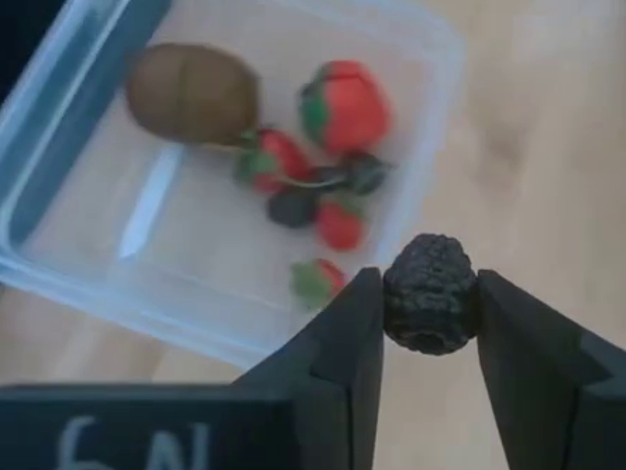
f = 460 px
For my lab report, what is the width of the brown kiwi? Round it. Answer: 6 cm.
Quick check: width of the dark bumpy berry at (x=429, y=275)? Round it. Answer: 2 cm.
How long is the dark bumpy berry at (x=429, y=275), as best you can tell? Round it. Answer: 3 cm.
Checking: how far is the small red strawberry at (x=319, y=280) from my camera right now? Round it. Answer: 24 cm.
